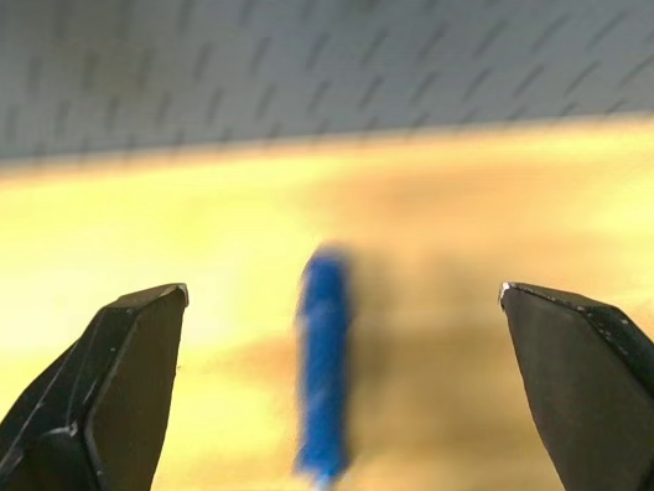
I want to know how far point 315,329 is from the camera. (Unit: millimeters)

191mm

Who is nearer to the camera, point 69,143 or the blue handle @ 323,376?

the blue handle @ 323,376

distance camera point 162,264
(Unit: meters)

0.237m

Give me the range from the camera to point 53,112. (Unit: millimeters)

232mm

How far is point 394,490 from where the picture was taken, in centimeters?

17.5cm

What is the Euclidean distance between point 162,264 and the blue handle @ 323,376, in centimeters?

10.4cm

